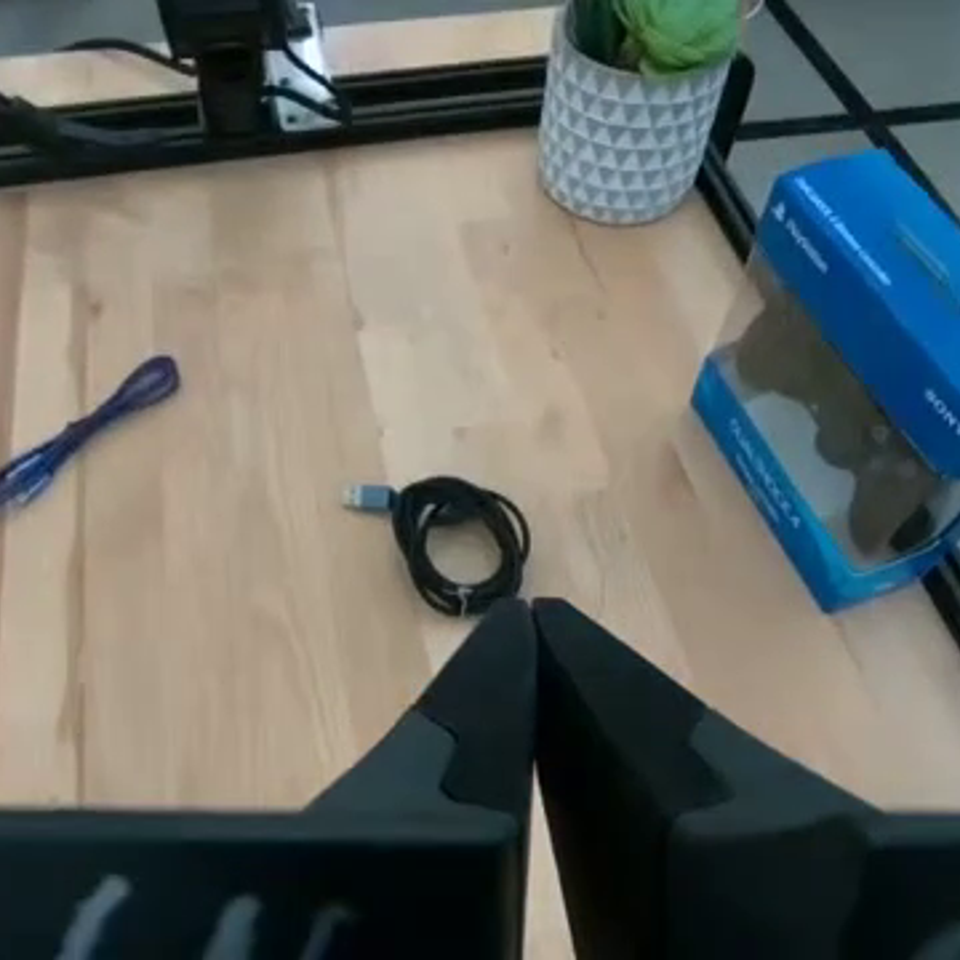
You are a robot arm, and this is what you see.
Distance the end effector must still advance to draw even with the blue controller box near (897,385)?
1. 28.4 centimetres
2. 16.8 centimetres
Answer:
1
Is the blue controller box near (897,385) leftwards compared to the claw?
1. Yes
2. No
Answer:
2
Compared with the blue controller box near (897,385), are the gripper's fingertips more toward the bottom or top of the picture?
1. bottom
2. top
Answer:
1
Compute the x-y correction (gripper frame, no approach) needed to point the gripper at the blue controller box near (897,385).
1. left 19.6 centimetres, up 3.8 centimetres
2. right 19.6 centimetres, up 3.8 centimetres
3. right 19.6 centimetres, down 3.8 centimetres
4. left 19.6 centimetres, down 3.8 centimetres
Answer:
3
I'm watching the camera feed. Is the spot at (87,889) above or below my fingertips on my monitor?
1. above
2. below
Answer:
2
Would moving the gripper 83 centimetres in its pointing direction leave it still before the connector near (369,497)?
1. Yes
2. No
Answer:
2
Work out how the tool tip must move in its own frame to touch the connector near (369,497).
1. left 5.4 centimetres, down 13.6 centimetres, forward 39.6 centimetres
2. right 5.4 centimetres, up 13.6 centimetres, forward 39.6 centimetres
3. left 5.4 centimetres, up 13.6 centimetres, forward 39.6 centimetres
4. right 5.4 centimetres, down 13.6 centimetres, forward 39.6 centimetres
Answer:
1
